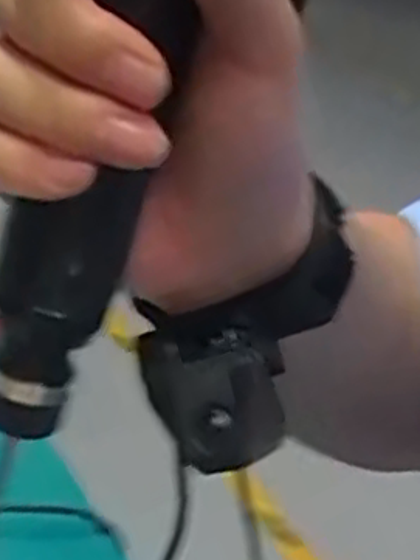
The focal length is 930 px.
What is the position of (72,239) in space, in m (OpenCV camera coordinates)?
(-0.033, -0.010, 0.219)

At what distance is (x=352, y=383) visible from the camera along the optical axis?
0.407 meters

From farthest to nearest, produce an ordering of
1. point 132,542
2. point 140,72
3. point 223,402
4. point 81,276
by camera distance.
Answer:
point 132,542 > point 223,402 > point 81,276 > point 140,72

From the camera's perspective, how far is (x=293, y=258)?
0.266 m

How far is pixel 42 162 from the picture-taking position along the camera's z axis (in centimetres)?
20.7

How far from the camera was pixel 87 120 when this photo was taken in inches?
7.99

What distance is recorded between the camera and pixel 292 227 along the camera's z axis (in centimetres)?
25.7

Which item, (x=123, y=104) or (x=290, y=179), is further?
(x=290, y=179)

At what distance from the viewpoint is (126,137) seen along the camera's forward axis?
20.5cm

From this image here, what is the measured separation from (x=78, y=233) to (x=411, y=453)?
25.1cm

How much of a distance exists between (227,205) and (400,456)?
0.726 feet

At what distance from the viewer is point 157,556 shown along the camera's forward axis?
1.469 ft

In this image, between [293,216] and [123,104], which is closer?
[123,104]

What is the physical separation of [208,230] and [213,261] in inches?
0.55

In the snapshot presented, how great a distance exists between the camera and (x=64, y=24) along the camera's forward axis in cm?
20.0

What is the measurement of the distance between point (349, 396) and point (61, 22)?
0.252 meters

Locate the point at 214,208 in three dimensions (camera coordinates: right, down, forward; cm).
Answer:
(0.1, -1.8, 23.6)

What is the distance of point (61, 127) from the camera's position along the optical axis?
0.205 meters

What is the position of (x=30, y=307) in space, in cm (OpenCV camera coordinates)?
(-4.4, 0.7, 22.6)

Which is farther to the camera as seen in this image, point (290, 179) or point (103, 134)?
point (290, 179)

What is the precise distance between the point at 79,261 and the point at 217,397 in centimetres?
5.5

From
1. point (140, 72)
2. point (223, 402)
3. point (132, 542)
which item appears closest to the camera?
point (140, 72)
